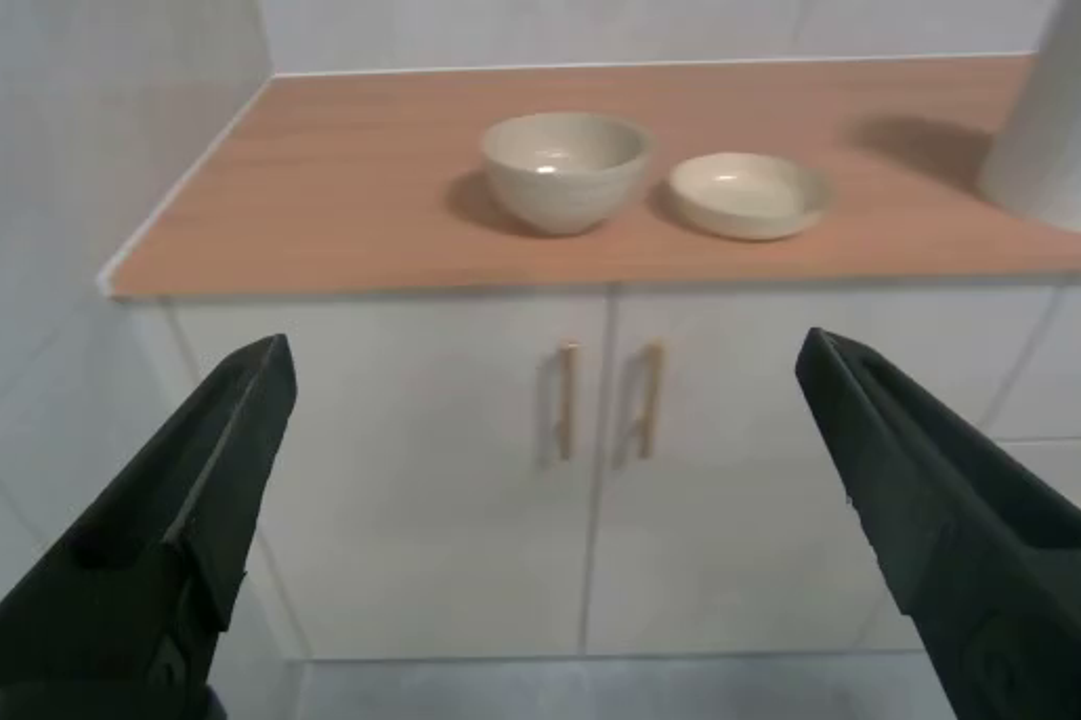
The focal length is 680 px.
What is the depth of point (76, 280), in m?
0.51
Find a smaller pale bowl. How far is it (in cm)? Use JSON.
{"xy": [546, 156], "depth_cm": 64.5}
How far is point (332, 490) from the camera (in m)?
0.76
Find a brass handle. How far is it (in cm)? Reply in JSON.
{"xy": [649, 422], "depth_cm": 66.8}
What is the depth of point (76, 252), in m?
0.51
